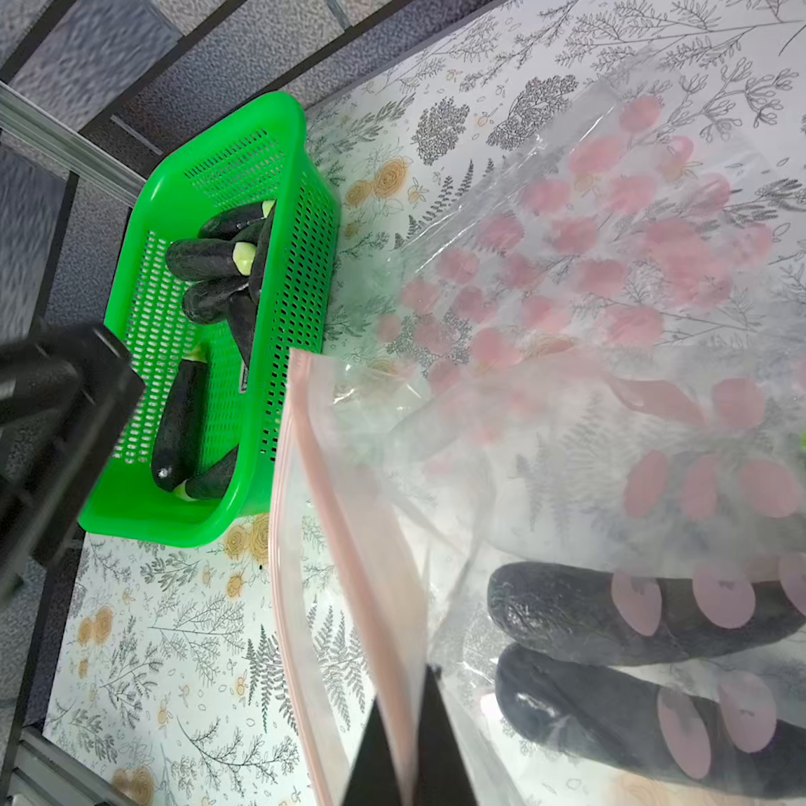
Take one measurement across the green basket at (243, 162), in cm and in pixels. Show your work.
True size ≈ 37.5 cm
Edges: (180, 546), (248, 104)
Size in pixels = √((248 - 180)² + (546 - 104)²) = 447 px
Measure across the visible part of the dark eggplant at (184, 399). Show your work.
True size ≈ 15.4 cm
Edges: (167, 490), (194, 349)
Size in pixels = √((194 - 167)² + (490 - 349)²) = 144 px
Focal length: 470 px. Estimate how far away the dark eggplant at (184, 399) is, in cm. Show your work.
Distance = focal length · true size / size in pixels = 470 · 15.4 / 144 = 50.3 cm
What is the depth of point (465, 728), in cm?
28.5
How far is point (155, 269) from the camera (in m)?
0.54
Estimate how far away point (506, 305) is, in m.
0.36
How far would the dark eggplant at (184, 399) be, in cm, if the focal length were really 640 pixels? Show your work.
Distance = focal length · true size / size in pixels = 640 · 15.4 / 144 = 68.4 cm
